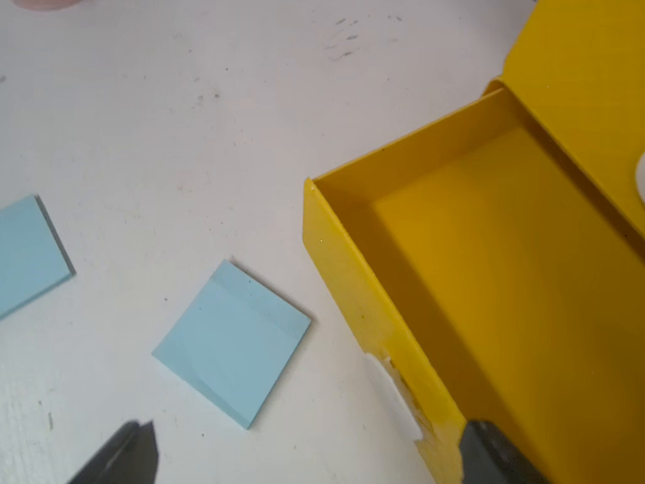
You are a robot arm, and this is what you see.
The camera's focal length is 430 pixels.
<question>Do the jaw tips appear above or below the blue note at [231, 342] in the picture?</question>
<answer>below</answer>
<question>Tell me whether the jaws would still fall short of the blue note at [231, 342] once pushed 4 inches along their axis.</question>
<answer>yes</answer>
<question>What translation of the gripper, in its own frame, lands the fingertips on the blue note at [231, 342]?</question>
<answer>1.9 inches to the left, 4.8 inches down and 6.2 inches forward</answer>
